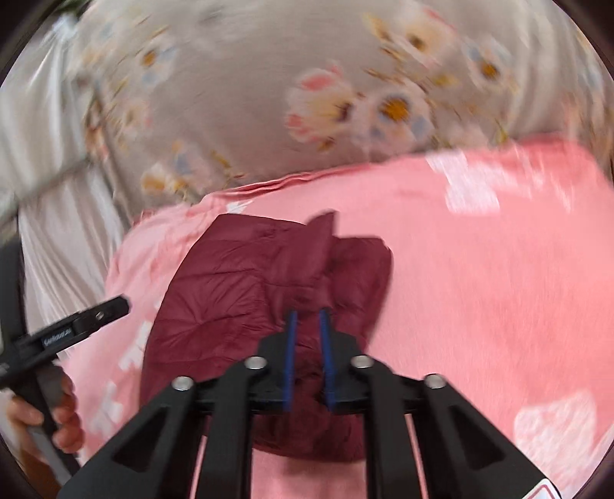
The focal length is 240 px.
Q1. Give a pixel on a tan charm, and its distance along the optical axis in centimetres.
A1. can't see any tan charm

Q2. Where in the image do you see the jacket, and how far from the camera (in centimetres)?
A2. (237, 280), 24.5 cm

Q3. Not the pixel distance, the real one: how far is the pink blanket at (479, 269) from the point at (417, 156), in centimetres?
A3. 40.3 cm

